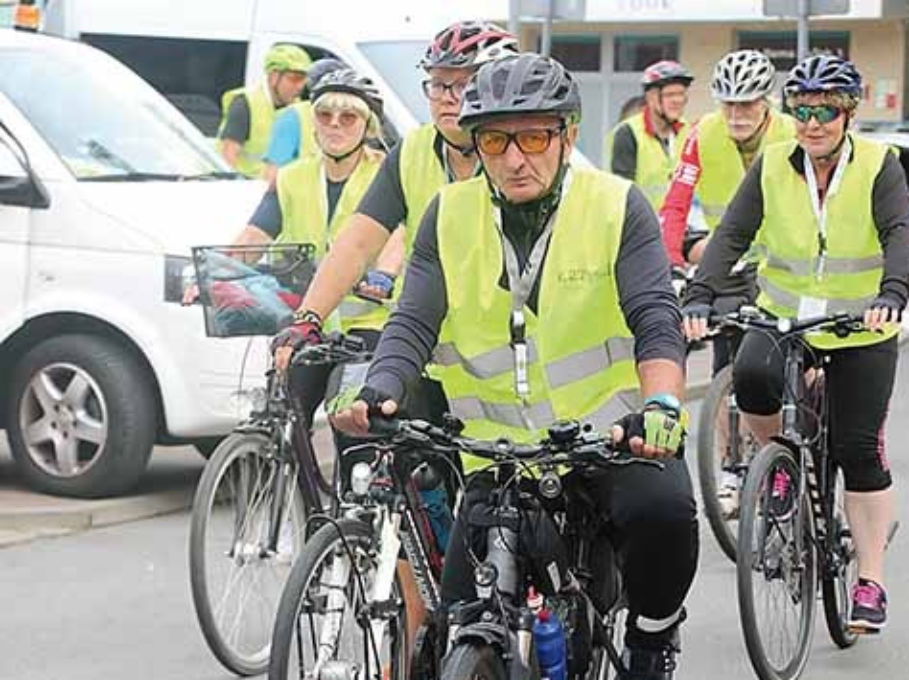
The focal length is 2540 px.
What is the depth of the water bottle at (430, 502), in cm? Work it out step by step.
Edge pixels: (417, 466), (446, 547)
Physical span ≈ 21.9 cm
Span in the image = √((446 - 417)² + (547 - 466)²) = 86 px
Depth = focal length × physical span / span in the image = 2540 × 21.9 / 86 = 646.8 cm
